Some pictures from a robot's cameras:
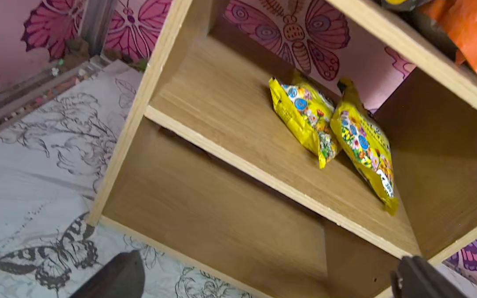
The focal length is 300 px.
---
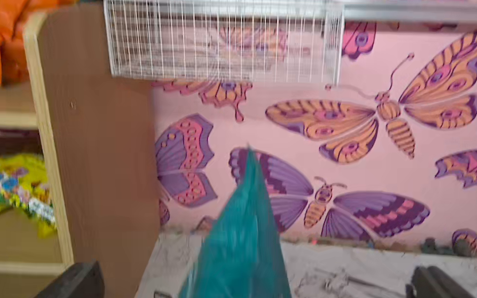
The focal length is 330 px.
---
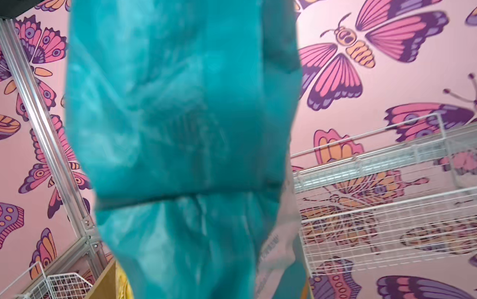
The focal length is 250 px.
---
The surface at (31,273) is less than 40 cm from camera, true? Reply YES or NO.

NO

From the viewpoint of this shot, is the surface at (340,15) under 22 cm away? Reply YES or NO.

NO

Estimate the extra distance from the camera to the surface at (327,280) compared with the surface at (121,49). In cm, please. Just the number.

54.5

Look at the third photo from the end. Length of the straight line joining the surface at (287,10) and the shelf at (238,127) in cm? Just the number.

26.9

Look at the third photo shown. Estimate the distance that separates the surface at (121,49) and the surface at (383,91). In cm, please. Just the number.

53.1

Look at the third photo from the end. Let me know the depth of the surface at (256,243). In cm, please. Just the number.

41.7

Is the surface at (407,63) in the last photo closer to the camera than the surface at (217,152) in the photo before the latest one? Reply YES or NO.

YES

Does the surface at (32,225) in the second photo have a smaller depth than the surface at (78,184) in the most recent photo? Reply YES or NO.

YES

